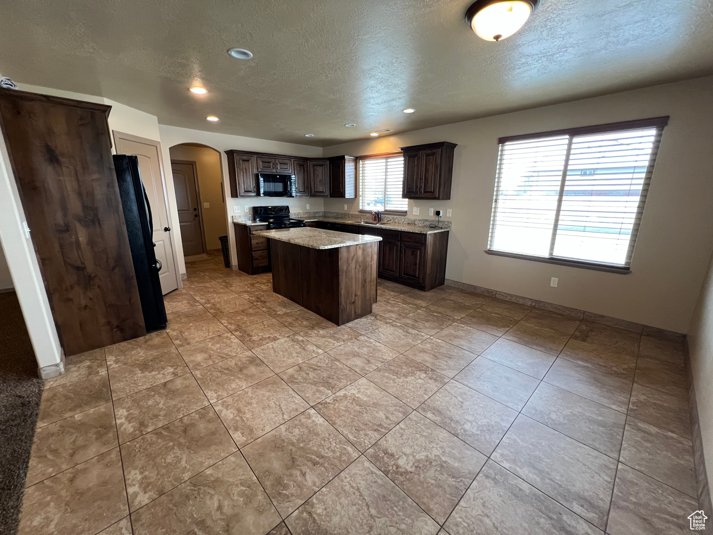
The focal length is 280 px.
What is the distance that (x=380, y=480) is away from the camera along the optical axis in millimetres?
1458

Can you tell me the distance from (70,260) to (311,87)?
2.71m

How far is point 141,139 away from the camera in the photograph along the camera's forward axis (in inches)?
142

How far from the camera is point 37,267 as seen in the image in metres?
2.26

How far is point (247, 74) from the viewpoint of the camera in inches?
97.9

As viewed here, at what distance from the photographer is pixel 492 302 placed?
3934mm

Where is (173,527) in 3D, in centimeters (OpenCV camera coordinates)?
(-81, 115, 124)

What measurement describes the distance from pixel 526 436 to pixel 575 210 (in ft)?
9.09

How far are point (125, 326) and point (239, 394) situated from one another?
5.35 ft

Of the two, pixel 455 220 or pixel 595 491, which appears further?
pixel 455 220

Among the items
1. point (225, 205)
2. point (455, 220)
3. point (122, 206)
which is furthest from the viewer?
point (225, 205)

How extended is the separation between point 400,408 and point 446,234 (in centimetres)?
316

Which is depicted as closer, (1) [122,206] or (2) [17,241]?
(2) [17,241]

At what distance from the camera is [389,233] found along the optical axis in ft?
15.3

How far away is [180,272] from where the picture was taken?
4.45 meters

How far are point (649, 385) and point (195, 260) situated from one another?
7304mm

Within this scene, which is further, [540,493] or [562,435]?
[562,435]

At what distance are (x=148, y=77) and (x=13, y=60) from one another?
2.98 ft

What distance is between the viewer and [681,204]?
8.84 feet

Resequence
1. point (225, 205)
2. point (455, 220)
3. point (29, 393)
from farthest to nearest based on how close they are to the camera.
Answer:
point (225, 205) > point (455, 220) > point (29, 393)

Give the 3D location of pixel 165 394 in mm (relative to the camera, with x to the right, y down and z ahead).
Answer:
(-1408, 933, 2062)

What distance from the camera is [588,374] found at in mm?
2342

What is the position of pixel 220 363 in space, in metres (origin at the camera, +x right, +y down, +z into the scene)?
(-1.19, 0.84, 2.45)
